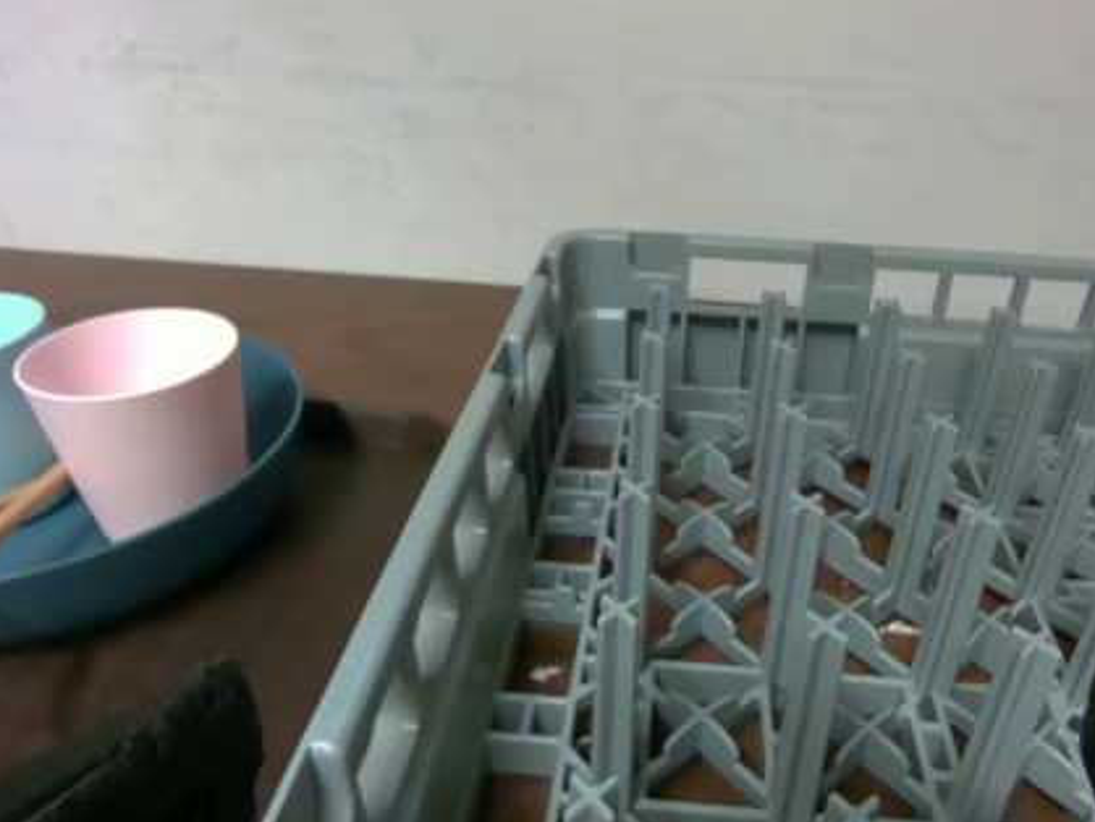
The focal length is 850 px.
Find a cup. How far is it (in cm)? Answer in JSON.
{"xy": [168, 420], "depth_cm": 30.9}
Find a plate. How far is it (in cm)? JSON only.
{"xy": [58, 582], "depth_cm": 28.4}
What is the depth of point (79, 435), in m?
0.307
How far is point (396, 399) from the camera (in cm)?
48.2
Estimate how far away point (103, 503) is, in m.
0.329
